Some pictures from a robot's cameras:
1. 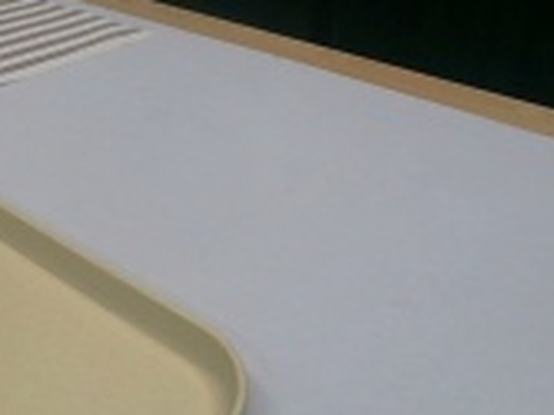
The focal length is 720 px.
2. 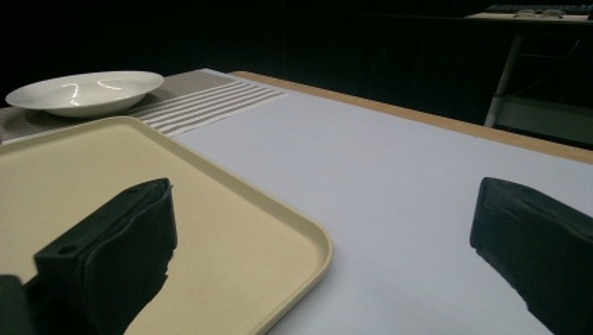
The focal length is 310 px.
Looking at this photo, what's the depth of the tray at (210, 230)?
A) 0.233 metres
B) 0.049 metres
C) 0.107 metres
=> A
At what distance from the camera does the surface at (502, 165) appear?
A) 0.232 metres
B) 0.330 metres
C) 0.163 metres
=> B
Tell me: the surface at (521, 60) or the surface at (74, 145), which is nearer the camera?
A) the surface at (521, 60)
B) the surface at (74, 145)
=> B
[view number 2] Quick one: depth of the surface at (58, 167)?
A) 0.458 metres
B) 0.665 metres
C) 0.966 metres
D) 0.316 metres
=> D
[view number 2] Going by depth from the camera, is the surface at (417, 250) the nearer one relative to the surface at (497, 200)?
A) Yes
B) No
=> B
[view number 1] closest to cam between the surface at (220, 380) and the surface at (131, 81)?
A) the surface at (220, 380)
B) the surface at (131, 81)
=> A
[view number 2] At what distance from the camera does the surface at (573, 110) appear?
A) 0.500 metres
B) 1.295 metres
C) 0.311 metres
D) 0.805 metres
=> B
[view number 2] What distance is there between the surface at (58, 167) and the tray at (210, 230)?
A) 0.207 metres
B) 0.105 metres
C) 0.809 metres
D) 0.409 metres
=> A
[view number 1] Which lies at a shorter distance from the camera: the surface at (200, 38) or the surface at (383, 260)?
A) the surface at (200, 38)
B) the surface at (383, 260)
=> B
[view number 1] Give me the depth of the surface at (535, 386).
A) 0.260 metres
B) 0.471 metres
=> A
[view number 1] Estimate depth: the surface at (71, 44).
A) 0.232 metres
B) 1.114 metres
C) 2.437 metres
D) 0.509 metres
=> D
